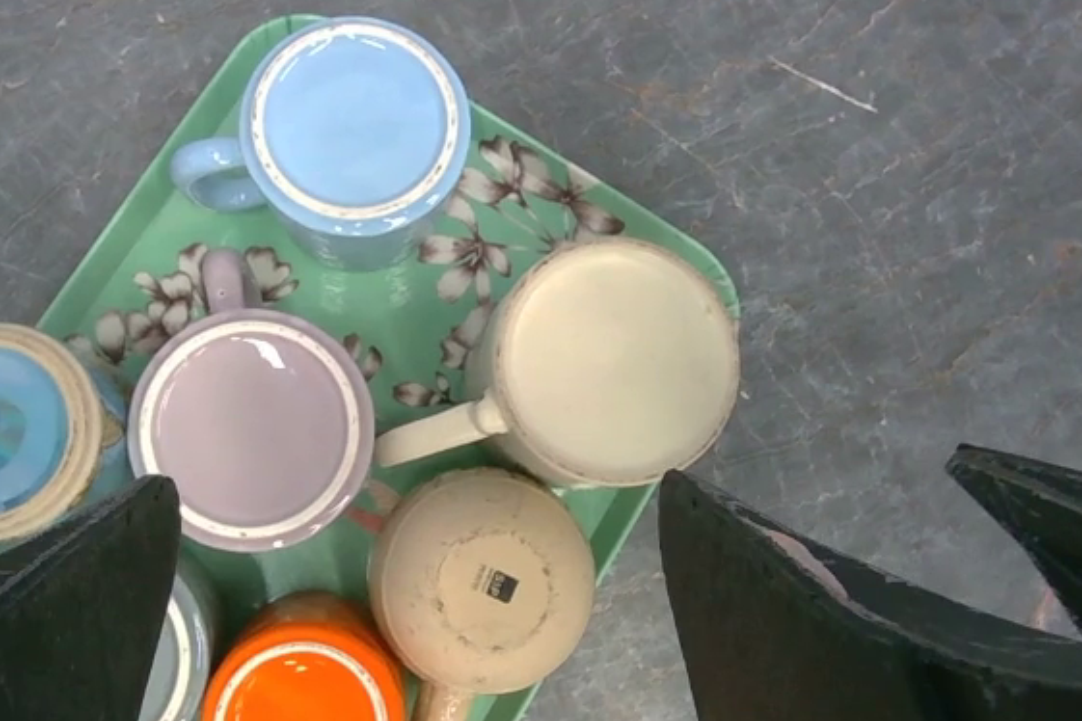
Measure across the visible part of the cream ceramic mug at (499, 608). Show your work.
Real span ~ 9.0 cm
Opposite edges: (384, 635), (593, 587)
Span in the image = sqrt((593 - 384)**2 + (635 - 587)**2) = 214 px
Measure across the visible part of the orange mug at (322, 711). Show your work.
Real span ~ 7.9 cm
Opposite edges: (205, 711), (404, 711)
Span in the image = 404 - 205 = 199 px
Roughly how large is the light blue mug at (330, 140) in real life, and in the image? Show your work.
Real span ~ 10.2 cm
Opposite edges: (256, 70), (426, 232)
Span in the image = sqrt((426 - 256)**2 + (232 - 70)**2) = 235 px
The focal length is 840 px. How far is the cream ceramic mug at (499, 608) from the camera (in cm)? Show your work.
Depth = focal length * real span / span in the image = 840 * 9.0 / 214 = 35.3 cm
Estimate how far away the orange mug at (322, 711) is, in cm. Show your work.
Depth = focal length * real span / span in the image = 840 * 7.9 / 199 = 33.3 cm
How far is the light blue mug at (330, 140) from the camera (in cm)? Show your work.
Depth = focal length * real span / span in the image = 840 * 10.2 / 235 = 36.5 cm
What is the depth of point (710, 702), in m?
0.122
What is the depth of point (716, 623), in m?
0.119
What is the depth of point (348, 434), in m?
0.346
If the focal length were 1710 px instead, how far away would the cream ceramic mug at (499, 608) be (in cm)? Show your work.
Depth = focal length * real span / span in the image = 1710 * 9.0 / 214 = 71.9 cm
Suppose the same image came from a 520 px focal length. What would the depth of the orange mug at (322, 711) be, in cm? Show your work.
Depth = focal length * real span / span in the image = 520 * 7.9 / 199 = 20.6 cm
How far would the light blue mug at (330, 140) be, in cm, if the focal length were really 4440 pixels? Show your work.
Depth = focal length * real span / span in the image = 4440 * 10.2 / 235 = 192.7 cm
